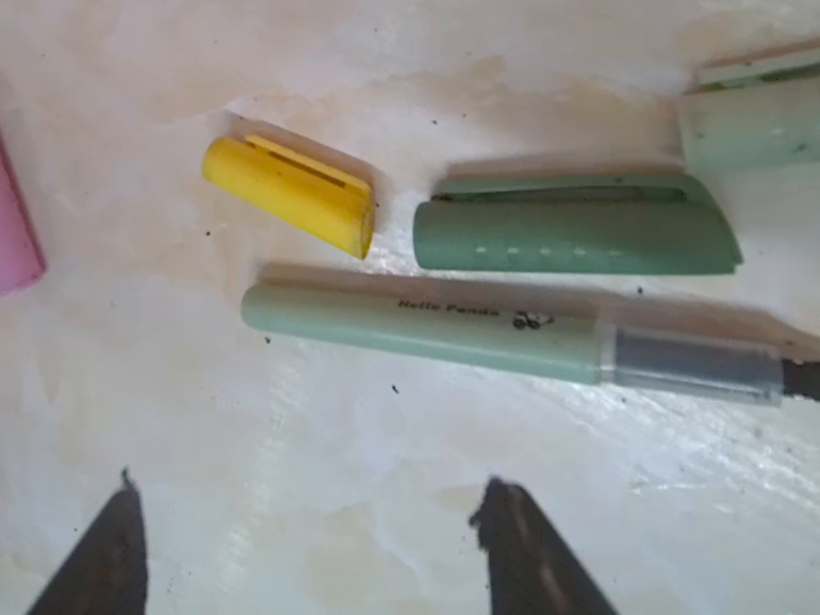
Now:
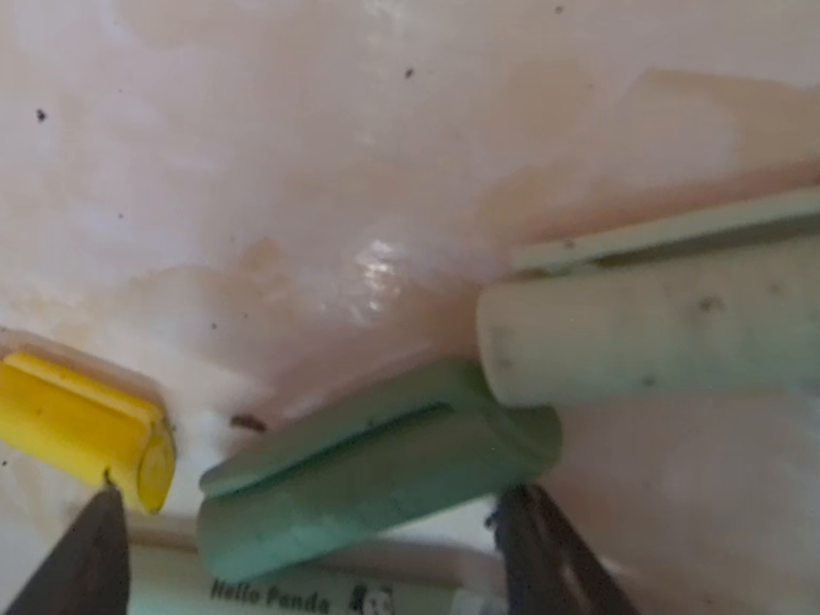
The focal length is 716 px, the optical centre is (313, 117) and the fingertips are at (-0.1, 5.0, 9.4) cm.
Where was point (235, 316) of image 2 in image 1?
[454, 115]
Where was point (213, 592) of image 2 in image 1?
[399, 305]
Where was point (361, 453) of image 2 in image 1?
[560, 203]
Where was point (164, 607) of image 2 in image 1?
[351, 322]
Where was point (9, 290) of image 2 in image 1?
[256, 86]
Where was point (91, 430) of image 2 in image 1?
[321, 191]
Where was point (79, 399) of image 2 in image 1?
[310, 171]
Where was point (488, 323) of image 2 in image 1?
[687, 112]
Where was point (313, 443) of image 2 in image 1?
[515, 198]
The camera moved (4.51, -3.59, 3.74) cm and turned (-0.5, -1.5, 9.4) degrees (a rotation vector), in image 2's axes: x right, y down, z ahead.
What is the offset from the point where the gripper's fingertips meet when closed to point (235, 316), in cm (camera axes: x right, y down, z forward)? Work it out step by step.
Match in image 1: (454, 115)
Lens distortion: small
Corrected for the turn = (454, 115) rotated by (0.5, 1.5, -9.4) degrees = (471, 84)
Shift in x = 471 - 235 = 236 px
Pixels from centre = 471 - 313 = 158 px
Depth = (focal length * move right - pixels from centre * move ahead) / shift = (716 * 4.51 - 158 * 3.74) / 236 = (3229.16 - 590.92) / 236 = 2638.24 / 236 = 11.2 cm
Right of the camera: about -1.2 cm
Down from the camera: about 2.9 cm
Offset = (right, down, depth) - fingertips = (-1.2, 2.9, 11.2) - (-0.1, 5.0, 9.4) = (-1.1, -2.1, 1.8) cm
Between the fingers? no
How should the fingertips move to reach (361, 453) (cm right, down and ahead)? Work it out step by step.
Match in image 1: (560, 203)
Lens distortion: small
Corrected for the turn = (560, 203) rotated by (0.5, 1.5, -9.4) degrees = (591, 154)
Shift in y = 154 - 453 = -299 px
Pixels from centre = 154 - 117 = 37 px
Depth = (focal length * move down - pixels from centre * move ahead) / shift = (716 * (-3.59) - 37 * 3.74) / (-299) = (-2570.44 - 138.38) / (-299) = -2708.82 / (-299) = 9.1 cm
Right of the camera: about 0.6 cm
Down from the camera: about 4.0 cm
Offset = (right, down, depth) - fingertips = (0.6, 4.0, 9.1) - (-0.1, 5.0, 9.4) = (0.7, -1.0, -0.3) cm
Between the fingers? maybe
